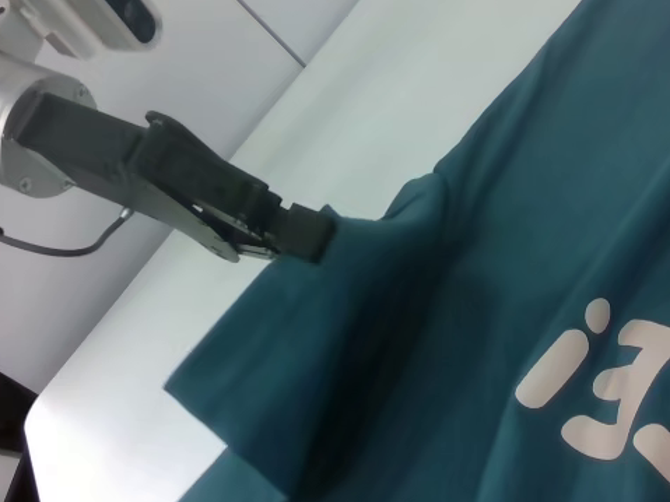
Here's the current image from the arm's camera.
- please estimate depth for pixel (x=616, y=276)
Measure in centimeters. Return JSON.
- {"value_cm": 32.3}
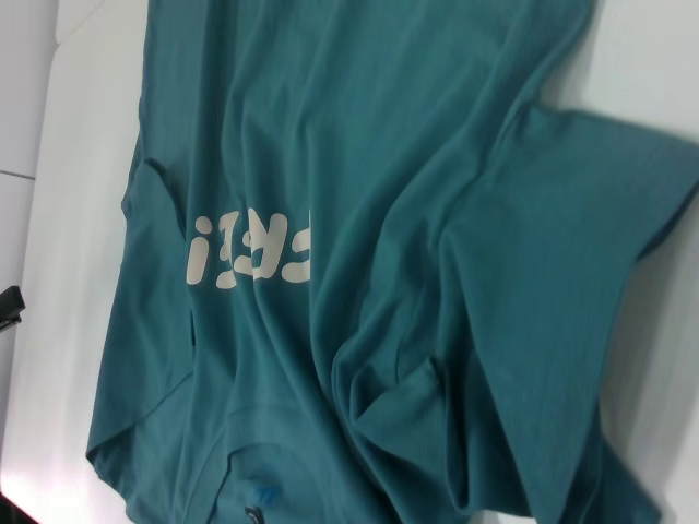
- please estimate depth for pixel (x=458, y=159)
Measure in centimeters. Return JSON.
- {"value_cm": 30.8}
